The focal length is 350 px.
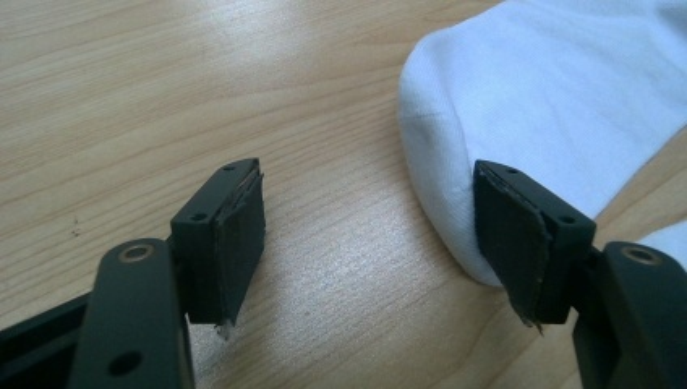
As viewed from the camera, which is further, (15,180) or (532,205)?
(15,180)

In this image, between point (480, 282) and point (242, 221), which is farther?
point (480, 282)

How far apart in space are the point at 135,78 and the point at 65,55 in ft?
0.101

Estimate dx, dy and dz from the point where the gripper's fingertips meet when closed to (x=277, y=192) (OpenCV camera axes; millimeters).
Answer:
(-31, -3, 0)

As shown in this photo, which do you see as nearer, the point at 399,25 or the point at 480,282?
the point at 480,282

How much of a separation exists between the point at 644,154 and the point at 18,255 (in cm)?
20.3

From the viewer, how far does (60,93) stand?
12.6 centimetres

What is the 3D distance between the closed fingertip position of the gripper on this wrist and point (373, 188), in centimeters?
0.4

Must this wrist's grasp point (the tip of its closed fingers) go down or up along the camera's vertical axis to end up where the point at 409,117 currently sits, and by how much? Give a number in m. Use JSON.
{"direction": "up", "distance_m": 0.024}

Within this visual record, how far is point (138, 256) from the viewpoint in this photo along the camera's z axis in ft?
0.220

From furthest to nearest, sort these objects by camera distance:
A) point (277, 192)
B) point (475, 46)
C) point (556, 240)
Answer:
point (475, 46)
point (277, 192)
point (556, 240)

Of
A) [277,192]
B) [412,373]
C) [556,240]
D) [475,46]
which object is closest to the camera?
[556,240]

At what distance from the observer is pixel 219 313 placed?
70 millimetres

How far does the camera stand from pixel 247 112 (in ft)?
0.411

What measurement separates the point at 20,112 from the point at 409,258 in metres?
0.141

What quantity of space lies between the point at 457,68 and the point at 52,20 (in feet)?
0.532

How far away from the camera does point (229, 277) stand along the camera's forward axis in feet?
0.235

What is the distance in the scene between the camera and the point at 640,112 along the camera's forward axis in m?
0.131

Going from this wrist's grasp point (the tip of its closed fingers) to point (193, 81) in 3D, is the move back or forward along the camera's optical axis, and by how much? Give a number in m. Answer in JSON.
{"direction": "forward", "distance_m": 0.019}

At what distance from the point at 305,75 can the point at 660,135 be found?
0.434 feet

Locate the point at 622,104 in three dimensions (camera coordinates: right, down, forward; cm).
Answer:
(10.4, -3.4, 13.0)

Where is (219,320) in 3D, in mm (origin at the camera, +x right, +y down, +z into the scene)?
(-25, 25, 71)

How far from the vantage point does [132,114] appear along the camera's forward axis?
123 mm

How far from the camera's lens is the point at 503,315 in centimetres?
9.8

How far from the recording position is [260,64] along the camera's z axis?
0.446ft

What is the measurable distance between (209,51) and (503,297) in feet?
0.446

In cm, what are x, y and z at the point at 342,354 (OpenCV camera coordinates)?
(0.0, 4.2, 9.2)
